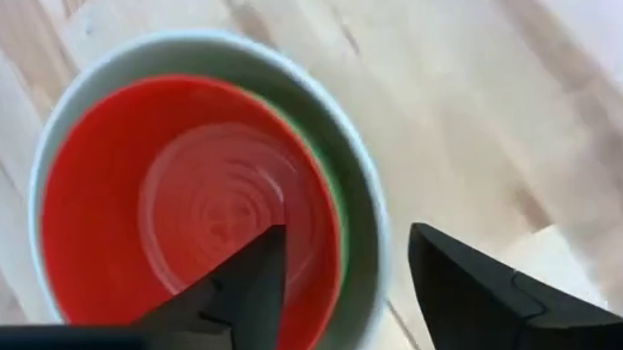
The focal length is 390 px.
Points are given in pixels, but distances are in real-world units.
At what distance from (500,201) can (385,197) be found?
2.09 inches

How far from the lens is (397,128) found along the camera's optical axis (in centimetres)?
19.0

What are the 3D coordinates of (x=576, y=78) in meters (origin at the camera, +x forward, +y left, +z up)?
(0.167, -0.117, 0.042)

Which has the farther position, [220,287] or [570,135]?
[570,135]

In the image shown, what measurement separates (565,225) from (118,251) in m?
0.20

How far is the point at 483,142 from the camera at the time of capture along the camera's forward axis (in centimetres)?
17.9

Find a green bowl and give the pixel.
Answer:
(343,227)

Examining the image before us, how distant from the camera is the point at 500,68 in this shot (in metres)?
0.17

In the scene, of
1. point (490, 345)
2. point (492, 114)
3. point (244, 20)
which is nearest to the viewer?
point (490, 345)

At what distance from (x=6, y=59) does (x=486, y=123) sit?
0.961 feet

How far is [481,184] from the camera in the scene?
0.18 m

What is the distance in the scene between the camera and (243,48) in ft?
0.52

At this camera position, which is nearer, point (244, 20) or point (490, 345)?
point (490, 345)

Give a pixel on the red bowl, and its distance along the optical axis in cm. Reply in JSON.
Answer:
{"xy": [117, 241], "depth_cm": 17.6}

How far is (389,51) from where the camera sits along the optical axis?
0.617 ft

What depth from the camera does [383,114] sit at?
0.19m

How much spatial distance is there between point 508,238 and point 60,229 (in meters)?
0.20

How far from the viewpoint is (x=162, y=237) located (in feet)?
0.60

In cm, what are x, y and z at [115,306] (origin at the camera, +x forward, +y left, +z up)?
(16.8, 8.5, -5.7)
